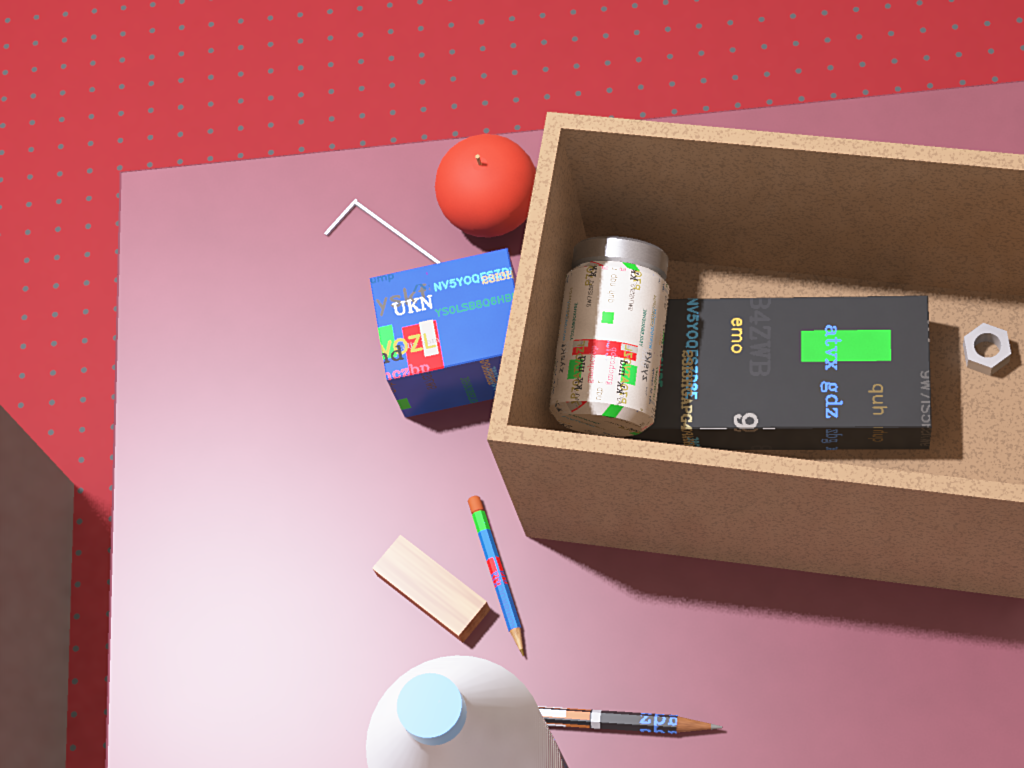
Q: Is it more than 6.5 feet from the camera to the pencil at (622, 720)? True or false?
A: False
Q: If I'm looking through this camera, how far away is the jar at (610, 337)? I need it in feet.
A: ~4.3 feet
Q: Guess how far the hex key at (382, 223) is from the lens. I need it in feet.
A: ~4.9 feet
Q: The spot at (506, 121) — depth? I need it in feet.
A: ~7.2 feet
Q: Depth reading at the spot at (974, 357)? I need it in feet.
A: ~4.5 feet
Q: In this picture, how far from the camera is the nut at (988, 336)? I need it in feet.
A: ~4.6 feet
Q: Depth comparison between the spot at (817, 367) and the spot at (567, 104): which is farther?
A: The spot at (567, 104)
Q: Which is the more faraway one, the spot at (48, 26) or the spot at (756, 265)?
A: The spot at (48, 26)
